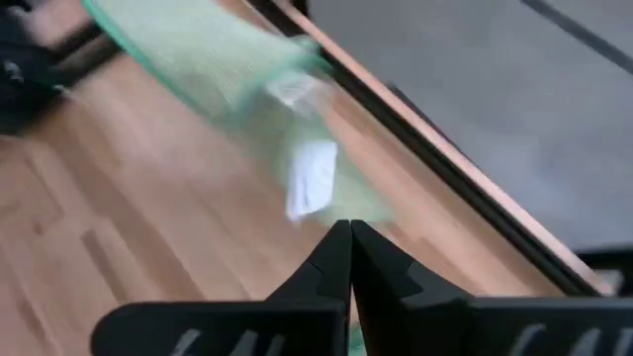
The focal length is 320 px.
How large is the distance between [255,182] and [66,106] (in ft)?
1.108

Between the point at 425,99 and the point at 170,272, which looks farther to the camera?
the point at 425,99

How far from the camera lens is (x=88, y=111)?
19.35 inches

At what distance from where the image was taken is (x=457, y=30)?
146.6cm

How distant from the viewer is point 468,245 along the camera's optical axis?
39.1cm

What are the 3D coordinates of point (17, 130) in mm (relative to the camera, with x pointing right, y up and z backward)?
(-461, 75, -481)

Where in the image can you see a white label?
(312, 178)

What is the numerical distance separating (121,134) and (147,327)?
20.70 inches

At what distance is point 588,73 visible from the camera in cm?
135.8

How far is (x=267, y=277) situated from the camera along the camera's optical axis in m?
0.395

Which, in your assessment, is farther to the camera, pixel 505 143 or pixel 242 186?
pixel 505 143

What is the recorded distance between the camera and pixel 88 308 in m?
0.398

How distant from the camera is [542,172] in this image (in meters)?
1.238

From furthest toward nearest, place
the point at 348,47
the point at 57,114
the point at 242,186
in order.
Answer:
the point at 348,47
the point at 57,114
the point at 242,186

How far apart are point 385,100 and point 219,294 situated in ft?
1.108

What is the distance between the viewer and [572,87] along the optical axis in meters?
1.342

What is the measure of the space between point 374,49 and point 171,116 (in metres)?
1.193

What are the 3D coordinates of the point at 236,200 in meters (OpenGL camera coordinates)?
(-0.112, -0.028, -0.429)
